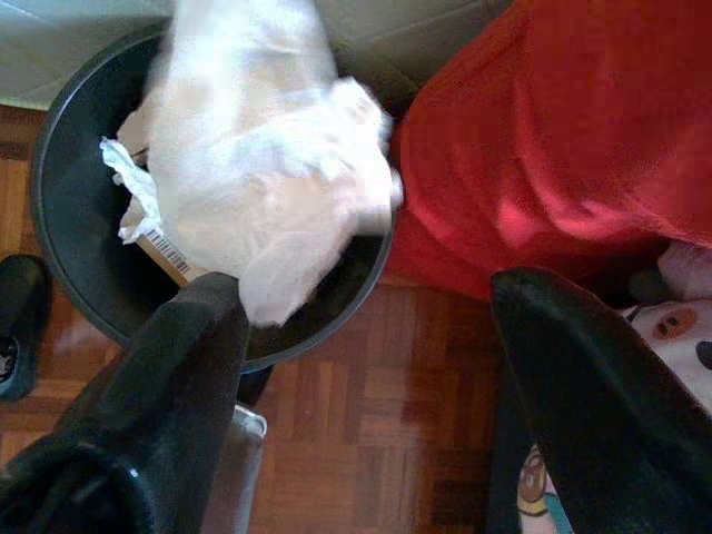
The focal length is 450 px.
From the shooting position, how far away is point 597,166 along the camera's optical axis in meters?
0.18

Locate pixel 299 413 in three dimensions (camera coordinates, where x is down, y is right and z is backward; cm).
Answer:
(22.5, -8.1, -67.1)

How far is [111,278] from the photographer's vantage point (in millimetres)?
411

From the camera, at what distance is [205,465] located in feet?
0.23

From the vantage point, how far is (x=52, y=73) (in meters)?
0.47

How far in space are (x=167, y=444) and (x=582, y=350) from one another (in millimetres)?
61

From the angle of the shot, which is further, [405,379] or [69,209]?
[405,379]

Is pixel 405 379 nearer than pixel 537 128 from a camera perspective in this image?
No

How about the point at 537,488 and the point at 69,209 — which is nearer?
the point at 69,209

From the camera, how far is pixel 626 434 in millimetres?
60

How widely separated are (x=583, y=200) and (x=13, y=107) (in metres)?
0.68

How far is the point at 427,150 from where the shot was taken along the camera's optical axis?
0.984 ft

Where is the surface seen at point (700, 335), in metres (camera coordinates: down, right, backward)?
(0.052, 0.254, -0.323)

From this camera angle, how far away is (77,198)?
39.4cm

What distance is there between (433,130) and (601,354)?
244 mm

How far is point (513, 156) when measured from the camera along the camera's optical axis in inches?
8.95

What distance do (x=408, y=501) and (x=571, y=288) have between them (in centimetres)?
73.0

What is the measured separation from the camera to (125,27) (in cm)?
36.3

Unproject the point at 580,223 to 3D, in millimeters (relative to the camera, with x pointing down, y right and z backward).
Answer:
(-23, 126, -246)

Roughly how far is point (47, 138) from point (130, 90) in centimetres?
8.2

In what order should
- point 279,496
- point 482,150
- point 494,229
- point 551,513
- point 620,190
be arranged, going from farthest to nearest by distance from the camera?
point 279,496 > point 551,513 > point 494,229 > point 482,150 > point 620,190

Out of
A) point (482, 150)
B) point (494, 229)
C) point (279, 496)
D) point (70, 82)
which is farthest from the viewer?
point (279, 496)

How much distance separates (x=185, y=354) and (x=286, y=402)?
2.087 ft
